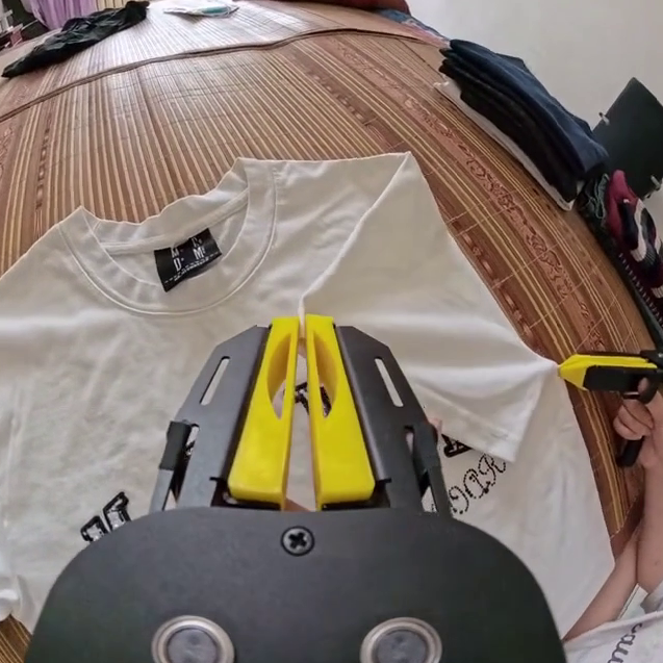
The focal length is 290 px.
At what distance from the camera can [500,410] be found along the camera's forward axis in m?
0.291

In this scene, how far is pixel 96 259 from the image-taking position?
0.225 meters

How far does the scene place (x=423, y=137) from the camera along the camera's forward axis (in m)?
0.414

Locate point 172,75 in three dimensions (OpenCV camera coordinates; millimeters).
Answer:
(-284, -482, 366)

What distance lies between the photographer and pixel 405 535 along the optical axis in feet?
0.167

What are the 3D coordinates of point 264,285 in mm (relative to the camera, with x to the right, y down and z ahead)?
(-63, -44, 272)

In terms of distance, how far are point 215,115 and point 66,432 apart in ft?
1.503

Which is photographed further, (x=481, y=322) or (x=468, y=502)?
(x=481, y=322)

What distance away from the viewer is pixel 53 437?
16.6 centimetres

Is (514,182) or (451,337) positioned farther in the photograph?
(514,182)

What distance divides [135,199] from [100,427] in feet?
0.823

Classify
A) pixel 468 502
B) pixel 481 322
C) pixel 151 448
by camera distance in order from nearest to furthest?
1. pixel 151 448
2. pixel 468 502
3. pixel 481 322

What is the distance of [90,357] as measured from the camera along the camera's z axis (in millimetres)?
198

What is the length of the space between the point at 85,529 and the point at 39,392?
12.6 centimetres

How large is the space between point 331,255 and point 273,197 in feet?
0.315

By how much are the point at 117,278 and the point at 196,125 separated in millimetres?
270

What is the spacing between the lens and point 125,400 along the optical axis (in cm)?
19.9

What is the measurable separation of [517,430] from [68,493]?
443 mm

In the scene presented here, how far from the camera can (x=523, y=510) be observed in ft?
0.852

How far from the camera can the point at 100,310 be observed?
0.701 ft

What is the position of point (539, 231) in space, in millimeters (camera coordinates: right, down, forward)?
(336, -152, 390)

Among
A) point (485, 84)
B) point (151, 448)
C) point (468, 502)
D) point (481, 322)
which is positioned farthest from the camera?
point (485, 84)

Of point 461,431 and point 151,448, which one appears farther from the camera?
point 461,431
